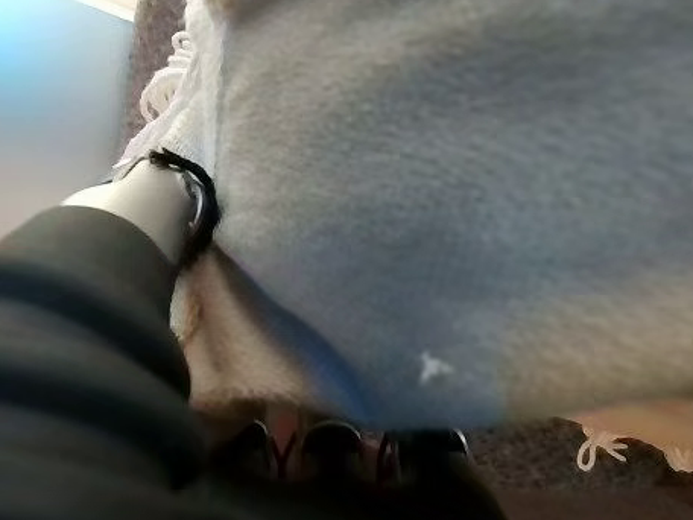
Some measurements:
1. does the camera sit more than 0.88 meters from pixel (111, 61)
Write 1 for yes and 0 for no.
0
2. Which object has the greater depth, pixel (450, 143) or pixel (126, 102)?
Pixel (126, 102)
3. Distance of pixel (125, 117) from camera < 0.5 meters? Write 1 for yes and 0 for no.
0
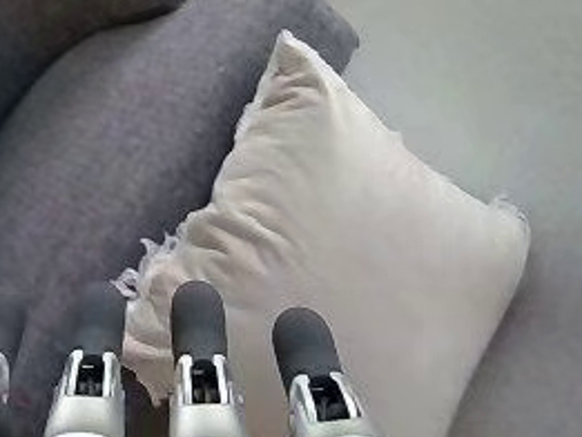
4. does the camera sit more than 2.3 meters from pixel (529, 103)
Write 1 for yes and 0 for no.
0
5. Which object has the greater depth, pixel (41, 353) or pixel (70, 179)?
Pixel (70, 179)
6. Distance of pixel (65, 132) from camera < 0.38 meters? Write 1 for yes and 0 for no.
0
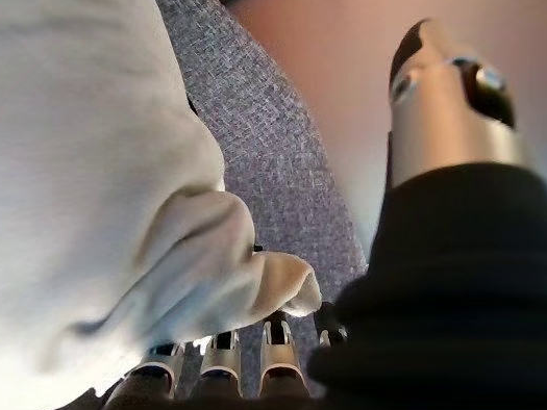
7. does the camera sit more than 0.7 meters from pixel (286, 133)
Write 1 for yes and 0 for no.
0
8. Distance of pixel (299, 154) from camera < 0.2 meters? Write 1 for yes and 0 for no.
0
